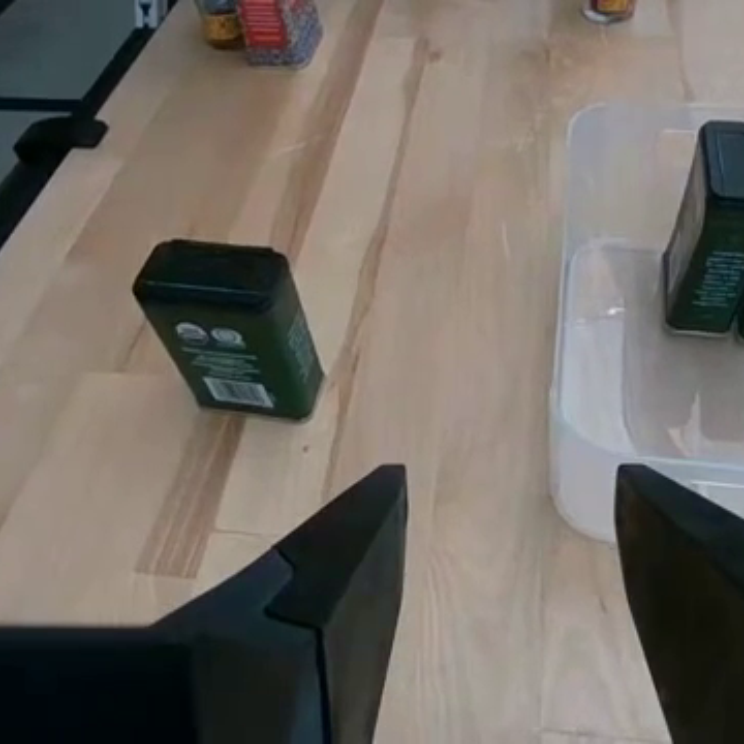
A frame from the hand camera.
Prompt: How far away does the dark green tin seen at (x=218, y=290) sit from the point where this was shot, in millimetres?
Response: approximately 253 mm

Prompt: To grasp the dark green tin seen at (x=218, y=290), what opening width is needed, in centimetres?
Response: approximately 5.9 cm

